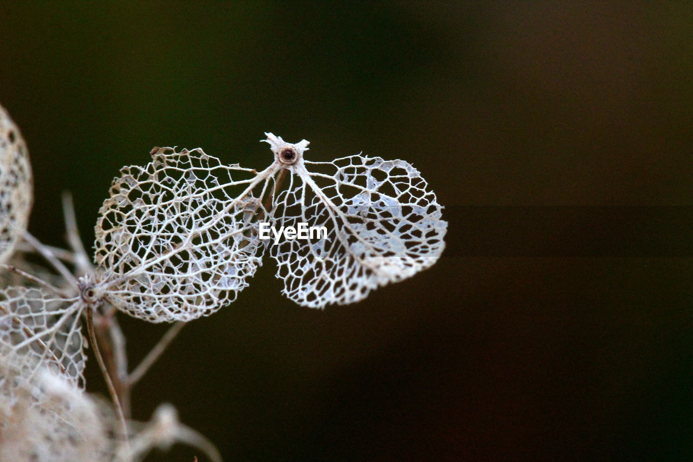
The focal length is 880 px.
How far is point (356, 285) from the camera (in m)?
0.085
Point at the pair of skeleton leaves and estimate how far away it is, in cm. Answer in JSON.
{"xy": [222, 244], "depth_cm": 8.9}
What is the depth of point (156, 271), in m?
0.090
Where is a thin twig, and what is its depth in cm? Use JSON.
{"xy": [106, 375], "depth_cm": 8.6}
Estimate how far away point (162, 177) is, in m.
0.090
